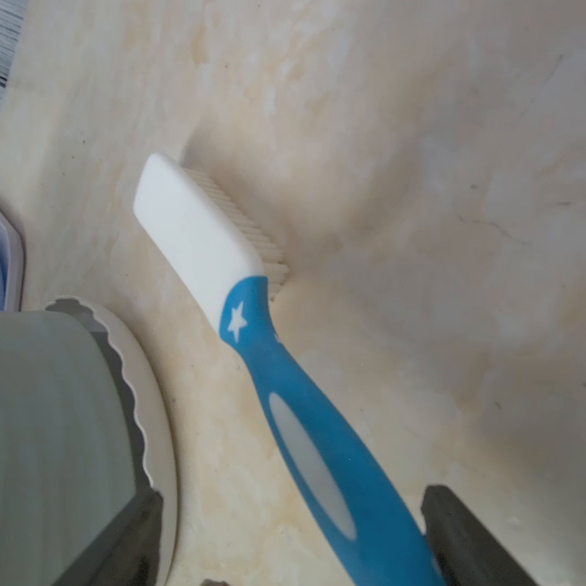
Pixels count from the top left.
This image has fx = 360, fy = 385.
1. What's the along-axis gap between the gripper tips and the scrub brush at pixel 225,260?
It's 5.9 cm.
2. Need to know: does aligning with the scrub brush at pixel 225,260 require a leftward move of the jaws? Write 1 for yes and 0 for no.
1
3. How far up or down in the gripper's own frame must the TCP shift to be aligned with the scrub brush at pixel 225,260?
It's 3.6 cm up in the gripper's frame.
